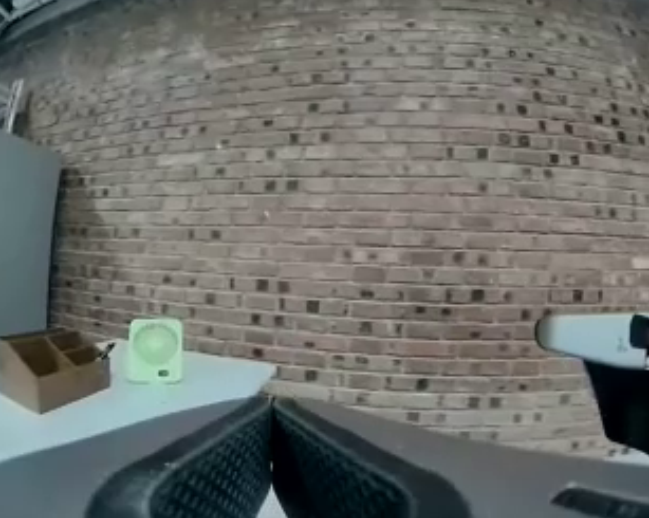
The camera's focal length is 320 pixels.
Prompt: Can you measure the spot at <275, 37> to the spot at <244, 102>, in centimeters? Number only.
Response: 32.1

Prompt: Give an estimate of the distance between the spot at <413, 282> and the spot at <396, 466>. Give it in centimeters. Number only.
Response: 102.2

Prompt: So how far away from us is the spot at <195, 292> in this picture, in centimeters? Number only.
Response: 111.1

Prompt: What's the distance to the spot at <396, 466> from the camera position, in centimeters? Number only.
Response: 6.9

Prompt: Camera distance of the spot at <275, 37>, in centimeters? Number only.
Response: 111.4

